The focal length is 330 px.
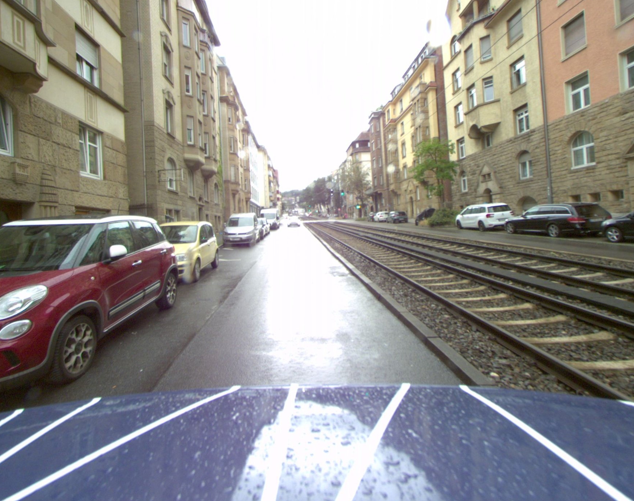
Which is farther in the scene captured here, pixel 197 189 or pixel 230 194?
pixel 230 194

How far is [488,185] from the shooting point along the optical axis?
2763cm

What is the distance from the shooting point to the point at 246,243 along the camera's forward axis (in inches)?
676

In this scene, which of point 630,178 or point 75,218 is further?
point 630,178

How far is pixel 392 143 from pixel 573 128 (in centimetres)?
3173

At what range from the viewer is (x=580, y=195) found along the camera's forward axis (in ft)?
65.6

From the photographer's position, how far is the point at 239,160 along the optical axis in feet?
123

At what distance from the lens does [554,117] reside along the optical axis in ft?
67.4

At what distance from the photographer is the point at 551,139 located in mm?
20916

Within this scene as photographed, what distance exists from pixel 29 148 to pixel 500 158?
2870 cm

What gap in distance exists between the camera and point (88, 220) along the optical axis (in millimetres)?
10525

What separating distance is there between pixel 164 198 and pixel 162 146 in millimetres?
2761

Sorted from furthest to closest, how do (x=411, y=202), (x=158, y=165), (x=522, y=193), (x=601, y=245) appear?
(x=411, y=202) → (x=522, y=193) → (x=158, y=165) → (x=601, y=245)

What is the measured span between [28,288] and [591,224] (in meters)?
18.1

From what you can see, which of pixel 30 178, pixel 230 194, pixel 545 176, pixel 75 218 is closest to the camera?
pixel 30 178

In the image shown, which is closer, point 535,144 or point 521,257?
point 521,257

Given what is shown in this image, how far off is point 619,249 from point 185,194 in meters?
20.6

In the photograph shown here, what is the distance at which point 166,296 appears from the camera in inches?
223

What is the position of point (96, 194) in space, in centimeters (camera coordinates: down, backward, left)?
(-194, -1080, 769)

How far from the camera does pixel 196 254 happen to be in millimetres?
8261

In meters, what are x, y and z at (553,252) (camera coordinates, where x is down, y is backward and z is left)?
(-0.02, -11.81, -7.92)

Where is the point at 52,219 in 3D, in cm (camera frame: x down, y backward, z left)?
(-88, -858, 735)

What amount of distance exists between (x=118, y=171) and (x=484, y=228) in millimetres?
19897
